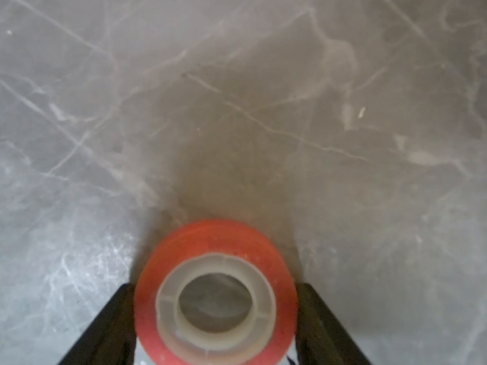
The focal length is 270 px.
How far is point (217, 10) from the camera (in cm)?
7.8
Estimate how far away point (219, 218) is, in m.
0.09
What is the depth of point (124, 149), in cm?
8.5
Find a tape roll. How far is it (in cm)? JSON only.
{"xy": [231, 357], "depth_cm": 8.3}
